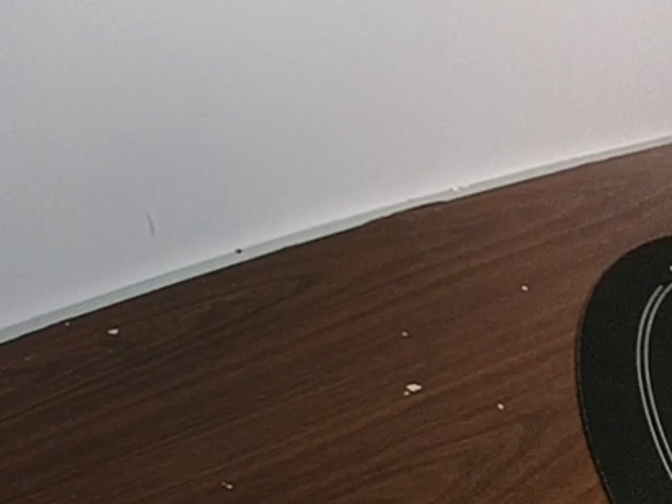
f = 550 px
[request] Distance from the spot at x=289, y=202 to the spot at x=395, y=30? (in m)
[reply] 0.172
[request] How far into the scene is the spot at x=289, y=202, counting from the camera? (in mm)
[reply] 471
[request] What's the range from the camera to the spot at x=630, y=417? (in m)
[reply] 0.303
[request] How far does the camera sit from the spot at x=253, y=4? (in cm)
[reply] 36.8
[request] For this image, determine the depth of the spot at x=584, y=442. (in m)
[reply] 0.292
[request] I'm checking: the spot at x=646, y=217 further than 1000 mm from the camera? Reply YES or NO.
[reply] NO
